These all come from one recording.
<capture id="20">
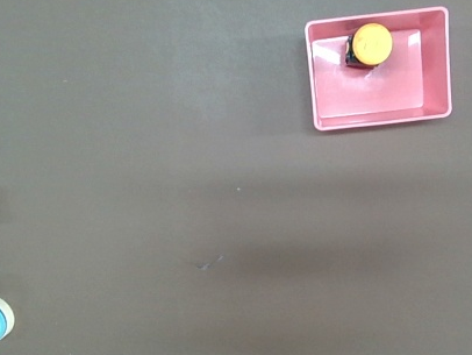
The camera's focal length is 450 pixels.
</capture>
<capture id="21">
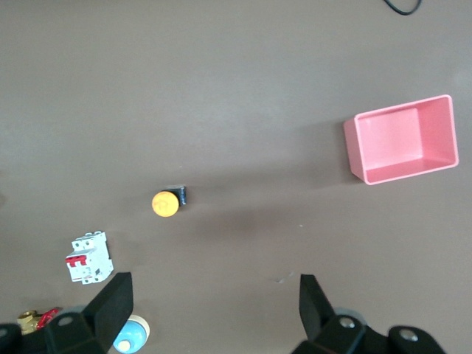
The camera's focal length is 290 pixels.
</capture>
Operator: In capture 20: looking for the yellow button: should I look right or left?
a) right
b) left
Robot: a)
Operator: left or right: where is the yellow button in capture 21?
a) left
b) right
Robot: a)
